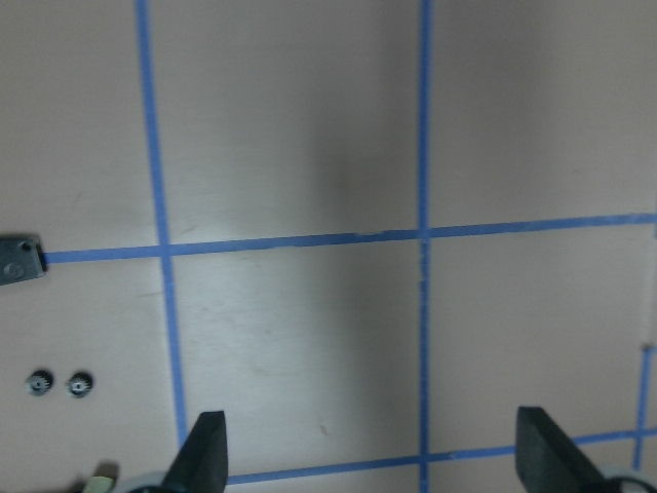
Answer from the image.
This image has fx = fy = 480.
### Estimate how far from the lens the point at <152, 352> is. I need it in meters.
Around 0.448 m.

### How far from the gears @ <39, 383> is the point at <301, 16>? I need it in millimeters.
Roughly 405 mm in a straight line.

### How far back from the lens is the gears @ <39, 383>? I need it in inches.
It's 17.2 in away.

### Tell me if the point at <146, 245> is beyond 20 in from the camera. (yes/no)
No.

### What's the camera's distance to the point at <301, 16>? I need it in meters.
It's 0.407 m away.

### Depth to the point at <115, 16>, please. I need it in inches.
Its depth is about 15.5 in.

